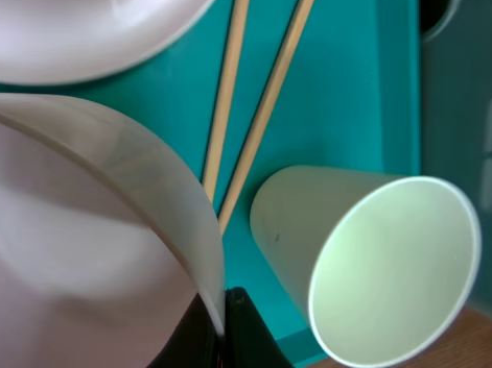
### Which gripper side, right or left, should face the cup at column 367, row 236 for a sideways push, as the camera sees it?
Right.

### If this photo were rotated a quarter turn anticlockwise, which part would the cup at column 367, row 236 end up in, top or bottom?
Top.

